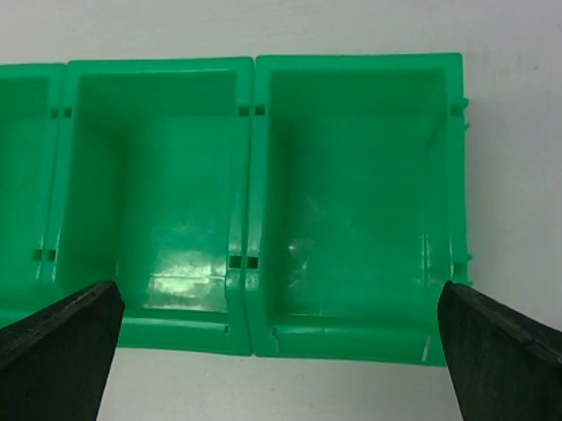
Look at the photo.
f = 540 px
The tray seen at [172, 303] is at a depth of 0.38 meters.
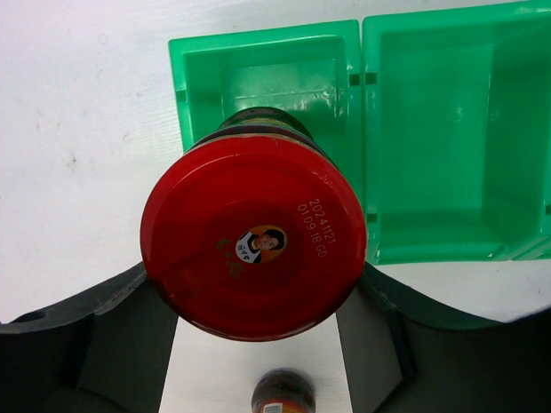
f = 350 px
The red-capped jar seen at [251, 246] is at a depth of 0.10 meters.
